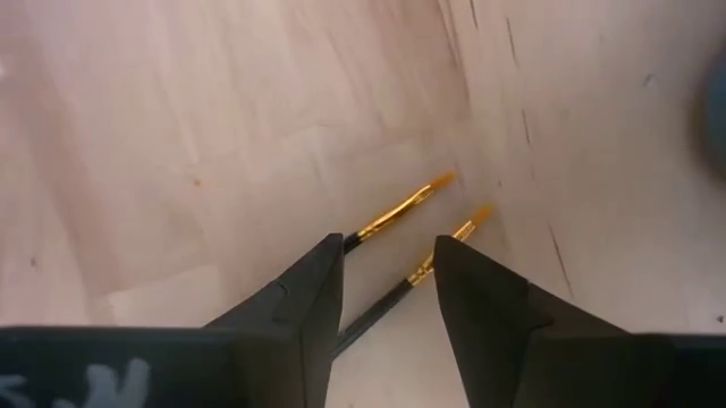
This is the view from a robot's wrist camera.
the thin brush at column 397, row 294 distance from viewpoint: 11.8 cm
claw alignment to the thin brush at column 397, row 294: 0.1 cm right, then 1.2 cm down
